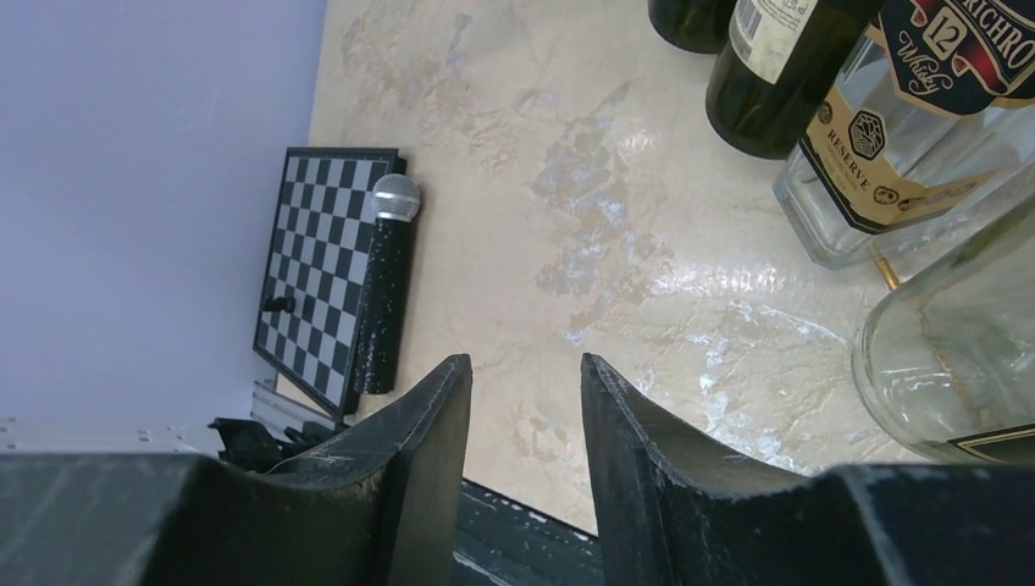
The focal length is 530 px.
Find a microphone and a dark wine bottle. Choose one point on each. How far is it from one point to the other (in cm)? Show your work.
Microphone: pixel (397, 192), depth ≈ 54.0 cm
Dark wine bottle: pixel (792, 36), depth ≈ 22.3 cm
Difference across the image ≈ 24.6 cm
Depth difference = 54.0 - 22.3 = 31.7 cm
Straight-line distance = sqrt(difference across the image^2 + depth difference^2) = sqrt(24.6^2 + 31.7^2) = 40.1 cm
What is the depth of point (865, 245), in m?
0.238
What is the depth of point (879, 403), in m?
0.221
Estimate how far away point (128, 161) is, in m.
0.691
